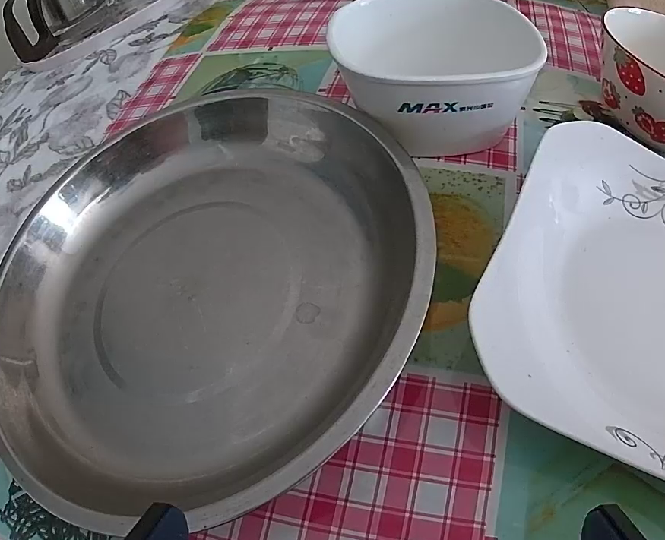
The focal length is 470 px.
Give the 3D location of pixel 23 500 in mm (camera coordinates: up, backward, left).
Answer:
(-101, -173, 157)

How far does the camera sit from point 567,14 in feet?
1.111

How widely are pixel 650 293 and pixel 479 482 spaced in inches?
4.76

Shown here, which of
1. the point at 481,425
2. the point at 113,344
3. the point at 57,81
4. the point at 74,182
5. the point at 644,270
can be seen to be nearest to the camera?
the point at 481,425

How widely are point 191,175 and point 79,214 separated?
7.2 cm

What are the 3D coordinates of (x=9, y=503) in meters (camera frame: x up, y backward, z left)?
(-0.104, -0.173, 0.169)

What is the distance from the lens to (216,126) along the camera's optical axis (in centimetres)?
26.4

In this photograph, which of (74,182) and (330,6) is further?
(330,6)

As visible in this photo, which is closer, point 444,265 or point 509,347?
point 509,347

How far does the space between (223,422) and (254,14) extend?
1.197ft

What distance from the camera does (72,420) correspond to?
0.636 feet

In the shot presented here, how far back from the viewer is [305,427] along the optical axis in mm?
172

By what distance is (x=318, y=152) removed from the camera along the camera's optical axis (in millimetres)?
245

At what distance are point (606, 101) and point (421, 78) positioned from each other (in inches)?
5.77

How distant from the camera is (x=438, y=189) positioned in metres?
0.237

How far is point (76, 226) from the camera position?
251 millimetres

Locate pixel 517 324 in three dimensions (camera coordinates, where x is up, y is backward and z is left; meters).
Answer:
(-0.019, -0.163, -0.068)

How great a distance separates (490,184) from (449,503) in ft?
0.529

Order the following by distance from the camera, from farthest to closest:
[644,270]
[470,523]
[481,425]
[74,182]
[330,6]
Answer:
[330,6] → [74,182] → [644,270] → [481,425] → [470,523]

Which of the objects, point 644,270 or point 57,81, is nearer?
point 644,270

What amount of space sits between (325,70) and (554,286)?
8.71 inches

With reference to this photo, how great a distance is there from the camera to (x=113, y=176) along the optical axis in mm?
261

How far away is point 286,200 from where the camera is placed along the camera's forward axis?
0.245 metres
